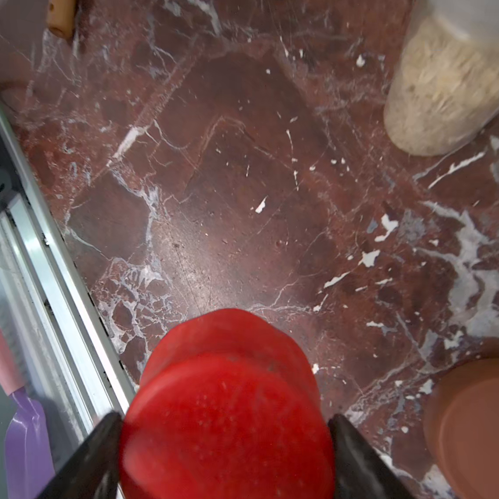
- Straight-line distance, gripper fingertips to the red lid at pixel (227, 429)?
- 0.024 meters
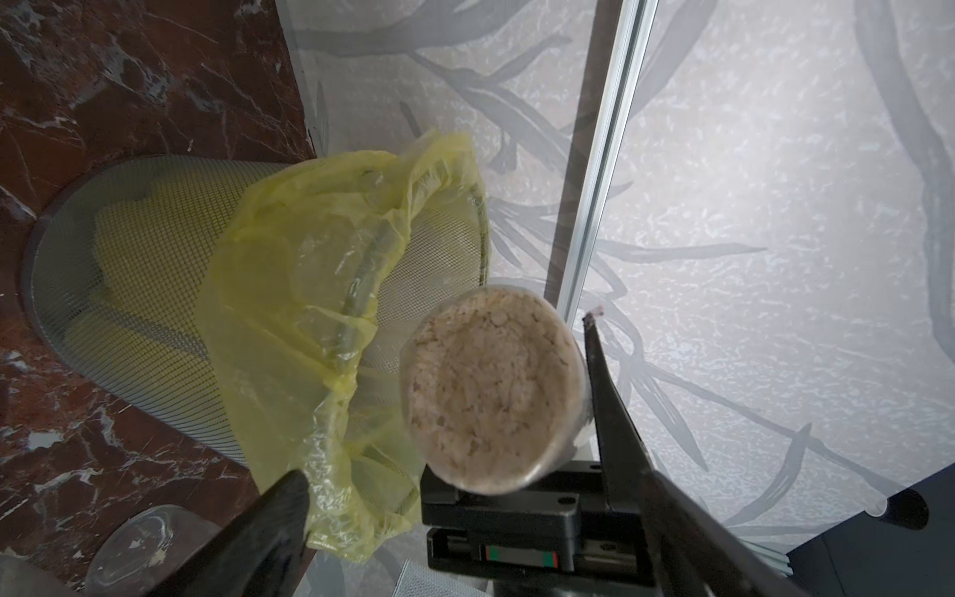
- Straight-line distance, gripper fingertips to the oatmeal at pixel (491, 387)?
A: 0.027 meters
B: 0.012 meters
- A: 0.027 meters
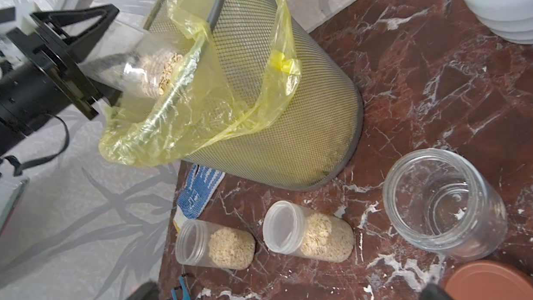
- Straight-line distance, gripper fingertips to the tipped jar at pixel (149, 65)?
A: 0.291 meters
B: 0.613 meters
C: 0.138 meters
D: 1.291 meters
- A: 0.291 meters
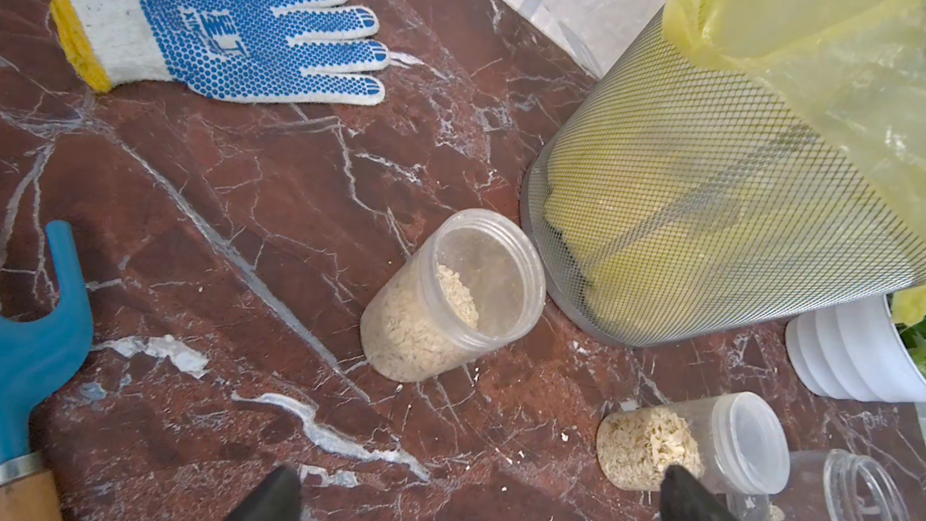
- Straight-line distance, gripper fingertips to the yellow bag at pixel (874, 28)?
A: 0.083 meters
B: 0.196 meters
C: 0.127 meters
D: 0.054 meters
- B: 0.196 meters
